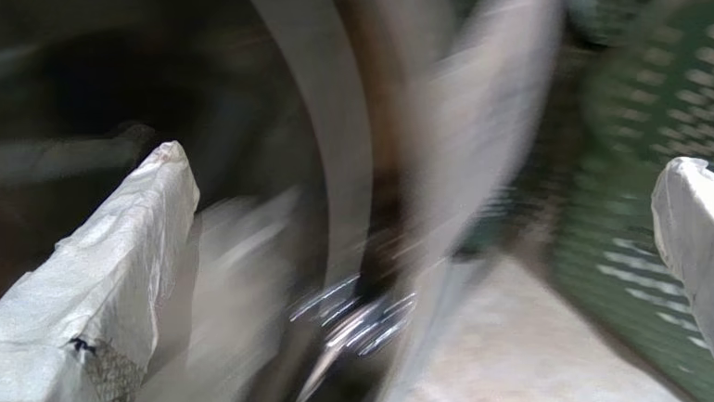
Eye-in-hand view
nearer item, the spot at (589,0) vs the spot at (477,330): The spot at (589,0).
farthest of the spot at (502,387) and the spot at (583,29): The spot at (502,387).
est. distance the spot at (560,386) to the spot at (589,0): 44.4 cm.
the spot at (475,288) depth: 80.6 cm.
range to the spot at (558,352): 75.0 cm.
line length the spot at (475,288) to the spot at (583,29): 36.1 cm.
